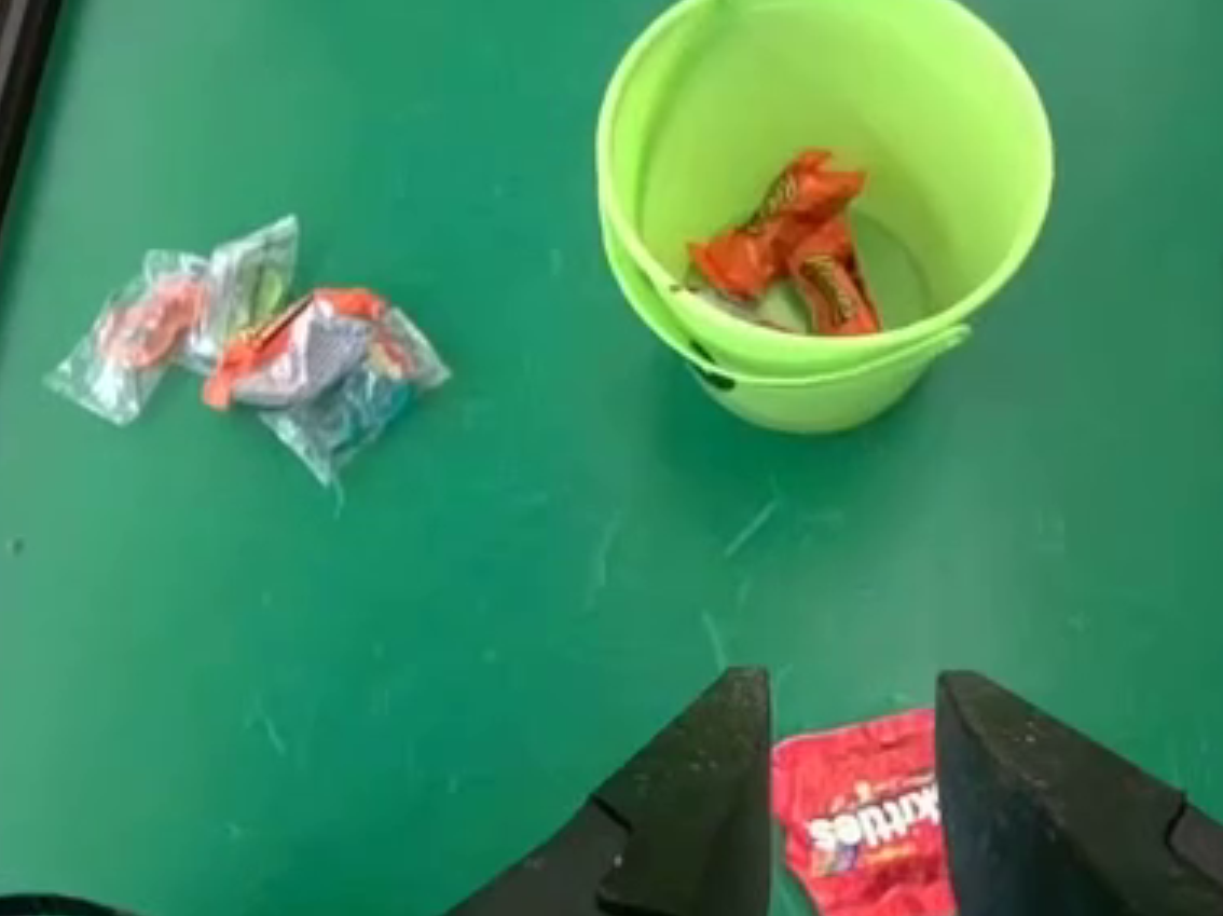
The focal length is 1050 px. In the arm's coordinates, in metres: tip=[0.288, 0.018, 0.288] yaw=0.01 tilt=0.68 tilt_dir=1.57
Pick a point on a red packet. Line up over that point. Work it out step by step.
Red packet: pixel (859, 830)
Spot straight below the gripper: (788, 843)
Offset right in the picture: about 0.025 m
Offset up in the picture: about 0.005 m
Picture right, in the arm's axes = (cos(yaw), sin(yaw)) = (cos(0.01), sin(0.01)) = (1.000, 0.010)
Picture up, in the arm's axes = (-sin(yaw), cos(yaw)) = (-0.010, 1.000)
Move = offset right * picture right + offset up * picture up = 0.025 * (1.000, 0.010) + 0.005 * (-0.010, 1.000) = (0.025, 0.005) m
New position = tip + move = (0.288, 0.018) + (0.025, 0.005) = (0.313, 0.023) m
Length of the move = sqrt(0.025^2 + 0.005^2) = 0.025 m
Lined up before the move (within 0.02 m)? 0.025 >= 0.02, so no
